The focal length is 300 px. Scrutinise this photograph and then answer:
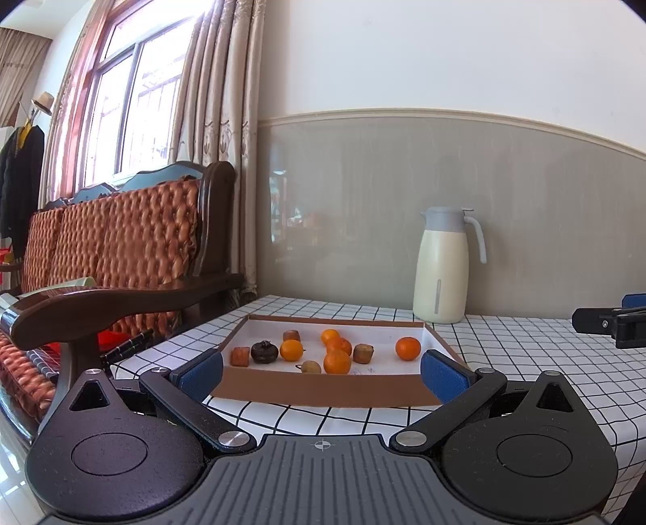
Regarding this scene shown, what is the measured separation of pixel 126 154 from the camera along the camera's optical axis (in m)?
1.24

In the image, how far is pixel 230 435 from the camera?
6.2 centimetres

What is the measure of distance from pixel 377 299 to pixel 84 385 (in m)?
0.81

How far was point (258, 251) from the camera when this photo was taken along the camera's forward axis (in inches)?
37.02

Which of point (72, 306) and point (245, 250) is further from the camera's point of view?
point (245, 250)

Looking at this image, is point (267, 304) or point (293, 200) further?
point (293, 200)

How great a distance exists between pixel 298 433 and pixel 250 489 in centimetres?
27.7

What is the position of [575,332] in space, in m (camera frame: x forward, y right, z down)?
(0.550, 0.627, 0.132)

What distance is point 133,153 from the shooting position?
4.028 feet

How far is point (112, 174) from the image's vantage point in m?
1.25

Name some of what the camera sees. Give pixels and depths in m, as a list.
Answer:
- shallow box (323, 394): 0.337 m

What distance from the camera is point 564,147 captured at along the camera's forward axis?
612 mm

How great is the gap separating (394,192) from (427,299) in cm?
31.5

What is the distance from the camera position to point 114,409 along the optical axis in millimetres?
62

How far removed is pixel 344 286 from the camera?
871 millimetres

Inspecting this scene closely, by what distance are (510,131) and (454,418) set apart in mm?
901

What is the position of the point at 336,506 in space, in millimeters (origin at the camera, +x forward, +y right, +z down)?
(42, 2, 39)
